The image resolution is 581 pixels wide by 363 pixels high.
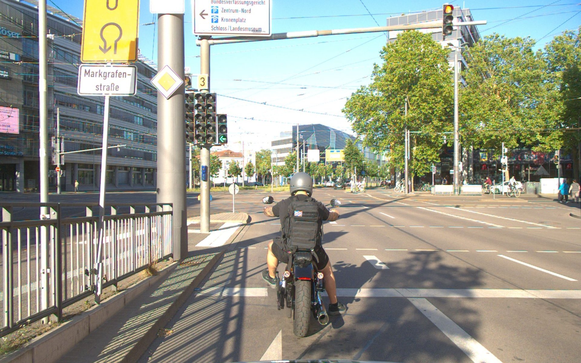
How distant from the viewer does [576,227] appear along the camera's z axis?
671 inches

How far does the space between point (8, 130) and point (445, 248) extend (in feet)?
223

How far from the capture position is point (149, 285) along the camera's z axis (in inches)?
238

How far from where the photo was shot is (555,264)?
30.7ft

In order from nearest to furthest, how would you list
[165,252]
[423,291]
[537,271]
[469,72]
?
1. [423,291]
2. [165,252]
3. [537,271]
4. [469,72]

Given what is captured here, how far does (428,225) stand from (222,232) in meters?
7.47

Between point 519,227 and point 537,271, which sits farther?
point 519,227

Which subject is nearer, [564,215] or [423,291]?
[423,291]

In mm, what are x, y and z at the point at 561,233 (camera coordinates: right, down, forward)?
(8197, 1622, 15060)

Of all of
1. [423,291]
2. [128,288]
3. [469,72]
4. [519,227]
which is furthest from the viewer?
[469,72]

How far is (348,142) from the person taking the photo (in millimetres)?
75108

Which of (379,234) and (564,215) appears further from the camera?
(564,215)

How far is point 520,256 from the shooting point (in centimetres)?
1018

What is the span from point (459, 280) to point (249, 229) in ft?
27.5

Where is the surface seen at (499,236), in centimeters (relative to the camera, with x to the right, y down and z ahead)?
(596, 160, 1423)

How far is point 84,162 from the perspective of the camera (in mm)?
77496

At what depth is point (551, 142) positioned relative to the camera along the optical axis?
47.0m

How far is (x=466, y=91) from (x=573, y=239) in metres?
53.2

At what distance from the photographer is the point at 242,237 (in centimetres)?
1299

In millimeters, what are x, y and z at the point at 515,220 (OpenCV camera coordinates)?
(8859, 1600, 19675)

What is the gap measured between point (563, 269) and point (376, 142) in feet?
202

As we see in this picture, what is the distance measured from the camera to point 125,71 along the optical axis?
5.14 m

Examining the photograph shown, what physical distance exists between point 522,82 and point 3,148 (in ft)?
219
